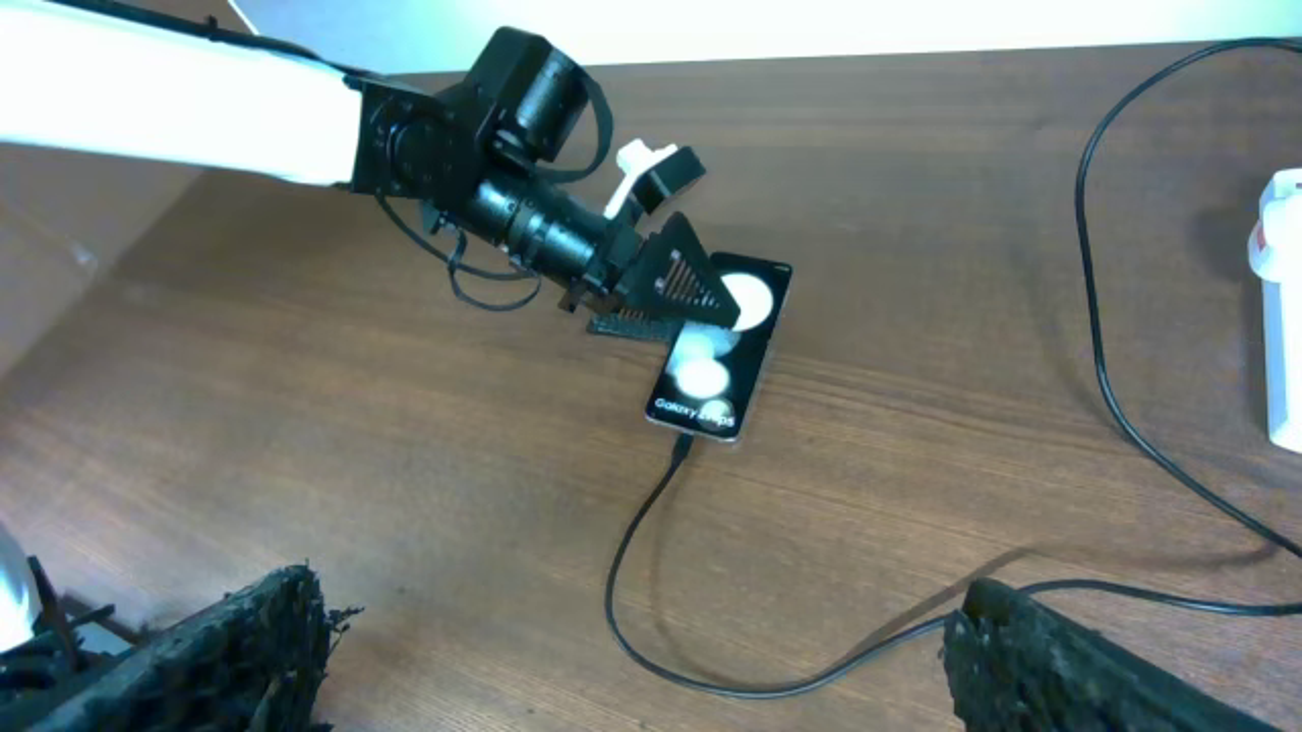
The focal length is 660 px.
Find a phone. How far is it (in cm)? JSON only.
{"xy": [706, 383], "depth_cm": 48.9}
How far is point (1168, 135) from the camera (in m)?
0.516
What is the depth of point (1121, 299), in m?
0.448
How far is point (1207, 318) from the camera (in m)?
0.424
